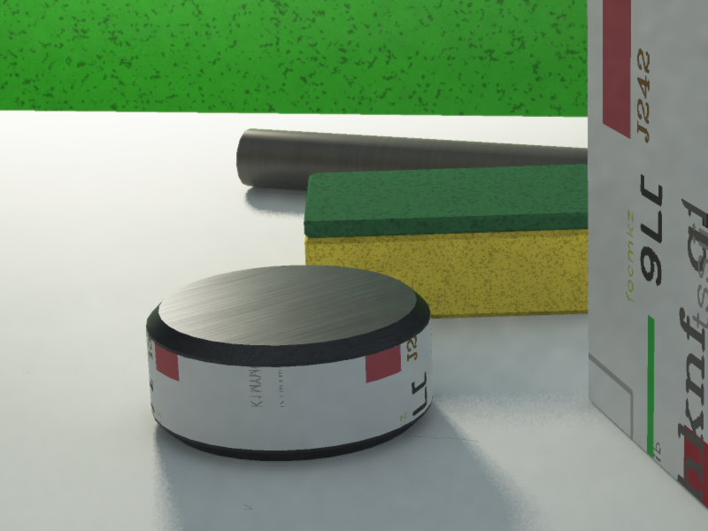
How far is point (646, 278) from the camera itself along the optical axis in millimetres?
556

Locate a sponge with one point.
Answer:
[460,234]

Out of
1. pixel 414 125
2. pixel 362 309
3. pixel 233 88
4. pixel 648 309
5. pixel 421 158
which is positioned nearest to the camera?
pixel 648 309

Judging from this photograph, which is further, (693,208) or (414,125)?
(414,125)

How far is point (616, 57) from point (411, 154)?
10.79 inches

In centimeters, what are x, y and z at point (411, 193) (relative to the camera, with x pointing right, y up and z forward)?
(2.0, 2.5, 71.2)

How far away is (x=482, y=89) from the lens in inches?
49.43

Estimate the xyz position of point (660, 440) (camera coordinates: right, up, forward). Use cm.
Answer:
(8.5, -4.8, 55.8)

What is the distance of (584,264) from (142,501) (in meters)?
0.201

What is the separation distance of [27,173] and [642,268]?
0.421m

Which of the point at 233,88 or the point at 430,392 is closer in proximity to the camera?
the point at 430,392

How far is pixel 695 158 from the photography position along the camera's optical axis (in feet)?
1.688

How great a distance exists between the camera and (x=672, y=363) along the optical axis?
0.544m

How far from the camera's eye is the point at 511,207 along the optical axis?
2.260ft

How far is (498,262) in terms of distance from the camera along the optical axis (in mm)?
684

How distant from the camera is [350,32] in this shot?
126.2cm

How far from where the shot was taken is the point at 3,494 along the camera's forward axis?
560 mm

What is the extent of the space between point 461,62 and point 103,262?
0.523 meters
